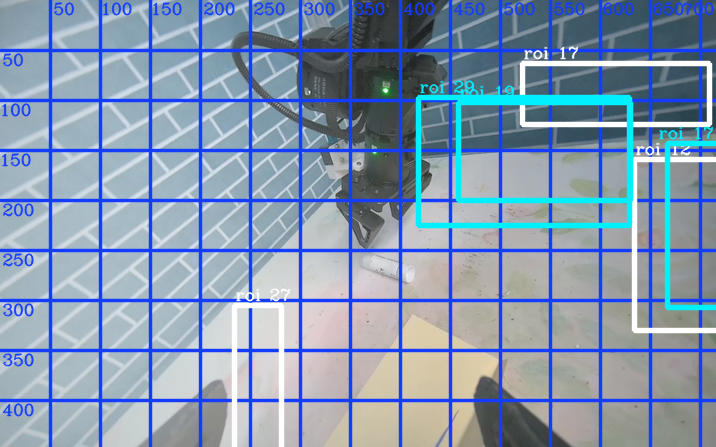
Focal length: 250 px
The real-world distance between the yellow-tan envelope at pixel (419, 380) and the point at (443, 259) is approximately 17.4 cm.
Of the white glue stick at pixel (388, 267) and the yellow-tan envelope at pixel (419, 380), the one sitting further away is the white glue stick.
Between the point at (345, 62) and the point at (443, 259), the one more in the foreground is the point at (345, 62).
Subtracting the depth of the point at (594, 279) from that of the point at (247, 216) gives 30.5 cm.
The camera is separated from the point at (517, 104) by 50.6 cm.
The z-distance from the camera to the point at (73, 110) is 37.7 cm.
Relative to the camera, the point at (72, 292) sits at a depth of 40.4 cm.
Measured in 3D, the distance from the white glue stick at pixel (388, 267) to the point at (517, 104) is 42.4 cm.
